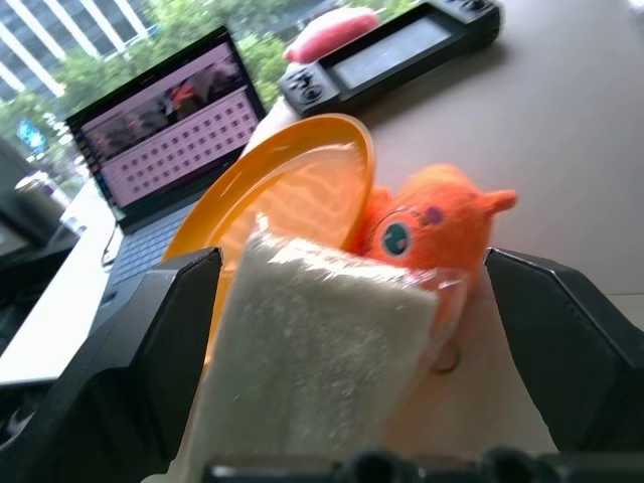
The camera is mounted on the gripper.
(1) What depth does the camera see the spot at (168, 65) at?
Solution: ~52.9 centimetres
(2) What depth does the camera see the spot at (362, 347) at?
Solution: ~12.0 centimetres
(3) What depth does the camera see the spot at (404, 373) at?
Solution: ~11.7 centimetres
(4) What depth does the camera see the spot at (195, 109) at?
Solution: ~54.7 centimetres
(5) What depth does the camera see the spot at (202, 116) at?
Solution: ~55.0 centimetres
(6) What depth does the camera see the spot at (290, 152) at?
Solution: ~28.4 centimetres
